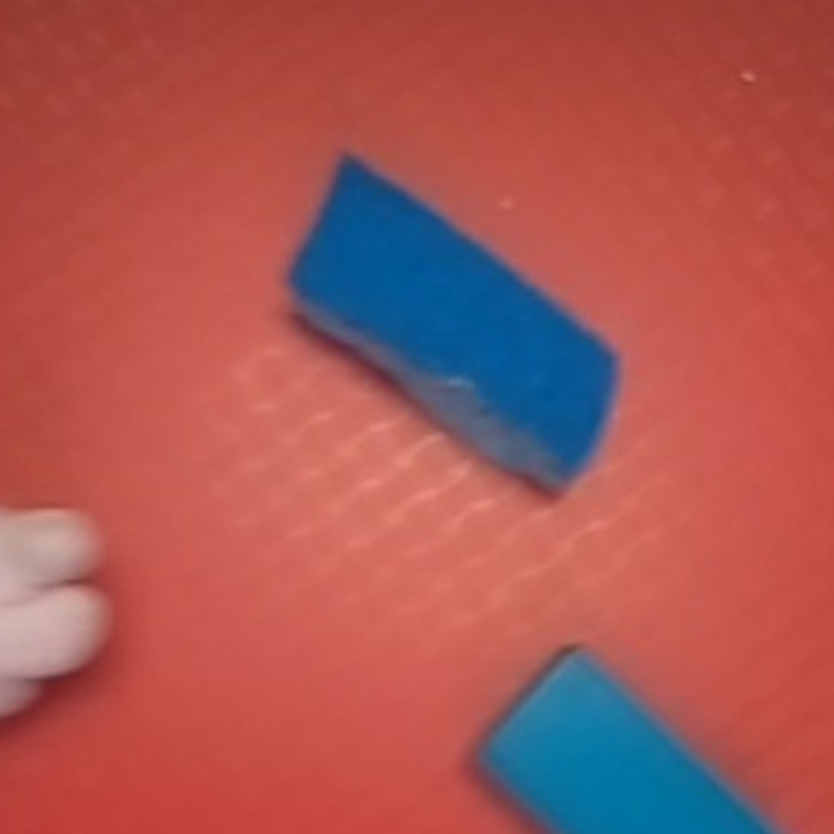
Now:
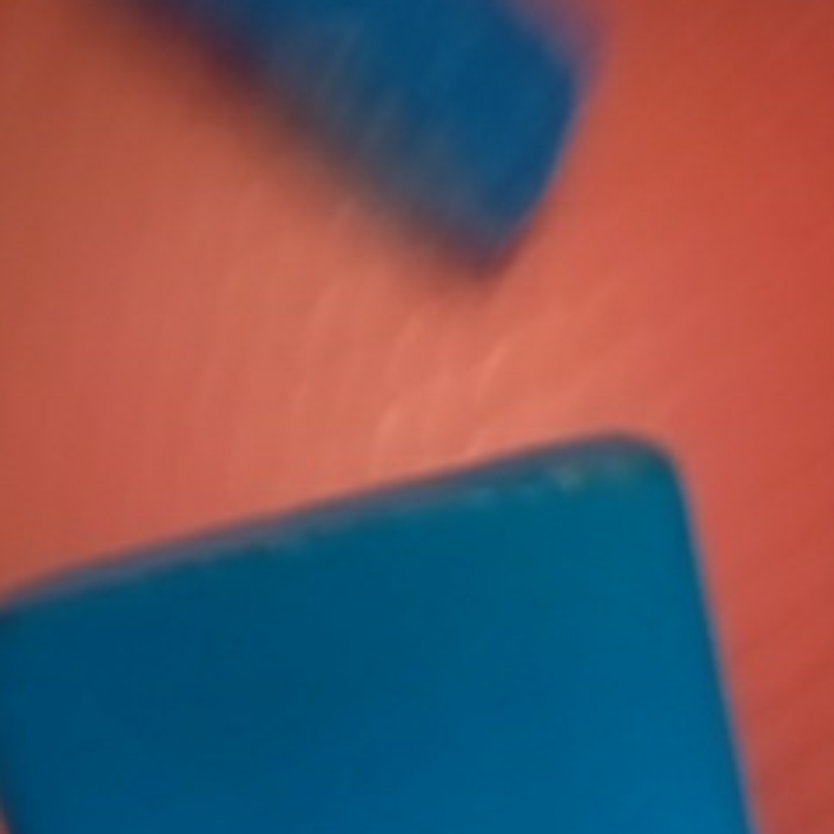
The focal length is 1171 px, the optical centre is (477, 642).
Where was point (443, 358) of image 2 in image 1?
[529, 544]
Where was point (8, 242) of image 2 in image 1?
[245, 485]
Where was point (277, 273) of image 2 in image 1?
[418, 495]
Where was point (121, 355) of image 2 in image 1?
[321, 554]
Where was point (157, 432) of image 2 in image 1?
[347, 603]
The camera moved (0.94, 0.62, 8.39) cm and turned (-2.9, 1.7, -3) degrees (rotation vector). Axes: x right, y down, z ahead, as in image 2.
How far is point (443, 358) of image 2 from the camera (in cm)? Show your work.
Same point in image 1: (529, 544)
Lens distortion: small
Corrected for the turn = (529, 544) rotated by (2.9, -1.7, 3) degrees = (501, 486)
Disparity in y = 486 - 358 = 128 px
Pixels from centre = 486 - 642 = -156 px
Depth = (focal length * move down - pixels from centre * move ahead) / disparity = (1171 * 0.62 - (-156) * 8.39) / 128 = (726.02 - (-1308.84)) / 128 = 2034.86 / 128 = 15.9 cm
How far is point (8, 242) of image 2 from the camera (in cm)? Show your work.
Same point in image 1: (245, 485)
Lens distortion: too large to triangulate
Depth by eye ≈ 15.3 cm
